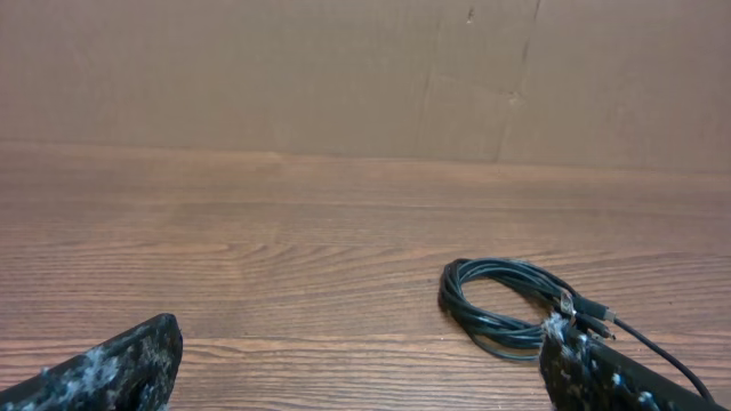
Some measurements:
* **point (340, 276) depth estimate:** 36 cm.
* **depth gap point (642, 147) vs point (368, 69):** 12 cm.
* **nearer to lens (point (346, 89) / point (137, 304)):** Point (137, 304).
